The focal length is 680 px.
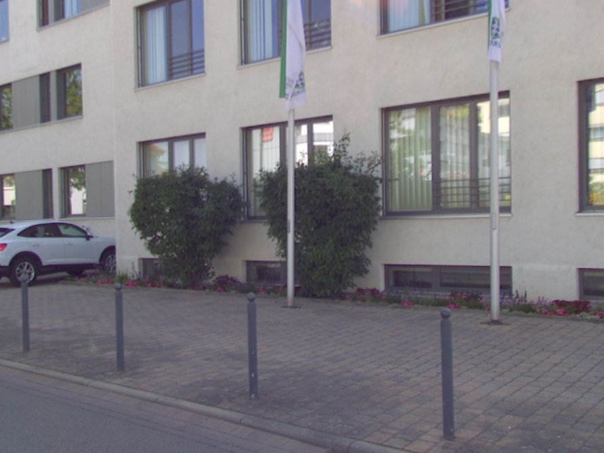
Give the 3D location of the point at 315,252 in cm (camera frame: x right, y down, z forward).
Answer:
(22, 42, 1154)

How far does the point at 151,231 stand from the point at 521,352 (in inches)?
311

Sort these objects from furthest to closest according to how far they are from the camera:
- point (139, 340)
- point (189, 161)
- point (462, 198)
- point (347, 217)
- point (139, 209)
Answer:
point (189, 161)
point (139, 209)
point (462, 198)
point (347, 217)
point (139, 340)

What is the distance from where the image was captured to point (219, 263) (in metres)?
14.8

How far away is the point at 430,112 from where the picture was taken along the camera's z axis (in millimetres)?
12461

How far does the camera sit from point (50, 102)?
2267 cm

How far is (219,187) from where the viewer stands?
13.2 metres

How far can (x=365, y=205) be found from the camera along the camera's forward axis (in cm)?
1148

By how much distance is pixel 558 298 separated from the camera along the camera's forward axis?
35.4 feet

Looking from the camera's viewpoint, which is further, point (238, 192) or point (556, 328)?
point (238, 192)

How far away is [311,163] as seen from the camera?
12481mm

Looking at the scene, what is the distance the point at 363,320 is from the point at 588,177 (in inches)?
163

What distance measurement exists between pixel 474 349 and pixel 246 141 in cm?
816

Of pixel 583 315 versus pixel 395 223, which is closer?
pixel 583 315

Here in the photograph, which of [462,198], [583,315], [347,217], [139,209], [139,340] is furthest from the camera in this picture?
[139,209]

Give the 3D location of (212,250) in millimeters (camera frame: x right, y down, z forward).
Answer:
(-1789, 456, 13248)

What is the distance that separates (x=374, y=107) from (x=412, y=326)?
15.6 feet

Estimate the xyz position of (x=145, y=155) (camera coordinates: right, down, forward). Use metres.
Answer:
(-3.90, -1.72, 16.53)

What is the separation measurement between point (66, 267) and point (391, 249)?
864 centimetres

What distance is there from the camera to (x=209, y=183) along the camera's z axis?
14.2m

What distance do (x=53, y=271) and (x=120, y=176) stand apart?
2.86 m

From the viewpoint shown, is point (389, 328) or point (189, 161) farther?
point (189, 161)

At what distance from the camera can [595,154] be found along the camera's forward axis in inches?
427
